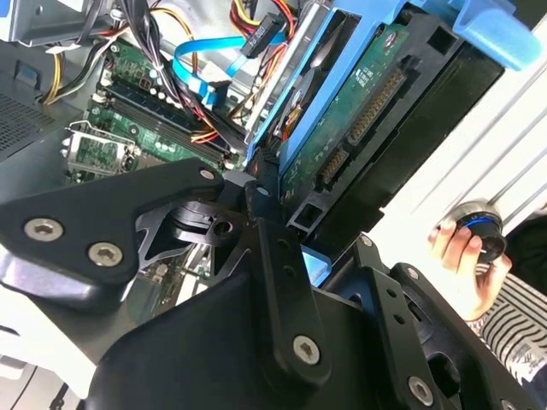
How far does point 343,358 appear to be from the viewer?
73 millimetres

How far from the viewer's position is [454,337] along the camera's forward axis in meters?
0.095

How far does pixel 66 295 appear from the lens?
0.061m

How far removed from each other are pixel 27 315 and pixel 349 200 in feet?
0.301

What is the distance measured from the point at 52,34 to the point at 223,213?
216 mm

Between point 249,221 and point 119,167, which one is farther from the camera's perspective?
point 119,167

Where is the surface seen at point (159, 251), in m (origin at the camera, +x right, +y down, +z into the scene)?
(-0.033, 0.014, 0.100)

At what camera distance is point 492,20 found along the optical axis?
0.260ft

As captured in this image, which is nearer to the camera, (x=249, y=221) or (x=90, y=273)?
(x=90, y=273)

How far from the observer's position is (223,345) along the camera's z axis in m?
0.064

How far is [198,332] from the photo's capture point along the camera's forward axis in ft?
0.208

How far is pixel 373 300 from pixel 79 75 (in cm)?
37.4

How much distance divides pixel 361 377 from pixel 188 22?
35.4cm

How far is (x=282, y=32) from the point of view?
9.96 inches

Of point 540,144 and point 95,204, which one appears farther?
point 540,144

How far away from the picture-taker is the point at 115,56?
1.103 feet

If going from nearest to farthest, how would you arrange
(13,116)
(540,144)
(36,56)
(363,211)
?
1. (363,211)
2. (13,116)
3. (36,56)
4. (540,144)

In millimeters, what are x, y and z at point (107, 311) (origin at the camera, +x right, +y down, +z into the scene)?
(-32, 21, 65)

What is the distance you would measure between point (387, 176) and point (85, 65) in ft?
1.151

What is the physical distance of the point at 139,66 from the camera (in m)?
0.340

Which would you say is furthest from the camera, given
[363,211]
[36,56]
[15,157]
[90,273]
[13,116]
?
[36,56]

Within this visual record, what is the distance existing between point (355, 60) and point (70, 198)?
9.8 cm

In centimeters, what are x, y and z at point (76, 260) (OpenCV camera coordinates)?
(-3.6, 1.1, 6.2)
